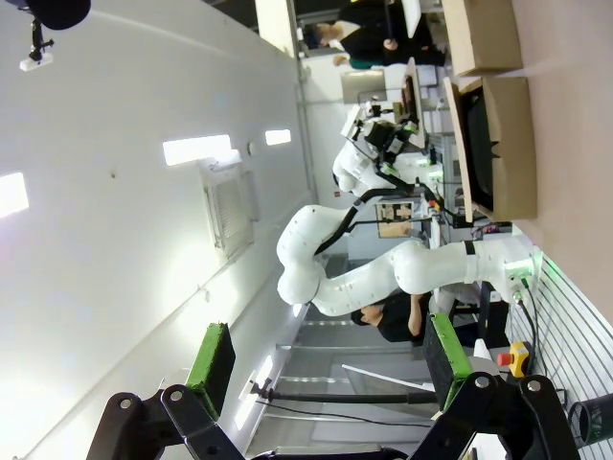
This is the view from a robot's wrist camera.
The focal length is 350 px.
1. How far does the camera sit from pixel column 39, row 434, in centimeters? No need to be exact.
Estimated at 110 cm.
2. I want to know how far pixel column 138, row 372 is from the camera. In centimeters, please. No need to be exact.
Estimated at 190 cm.
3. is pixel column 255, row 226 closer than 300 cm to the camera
No.
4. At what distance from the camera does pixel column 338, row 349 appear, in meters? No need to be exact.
The camera is 4.33 m from pixel column 338, row 349.
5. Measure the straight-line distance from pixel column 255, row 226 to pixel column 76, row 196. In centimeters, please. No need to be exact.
Best guess: 243 cm.
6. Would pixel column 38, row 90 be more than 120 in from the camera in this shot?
No.
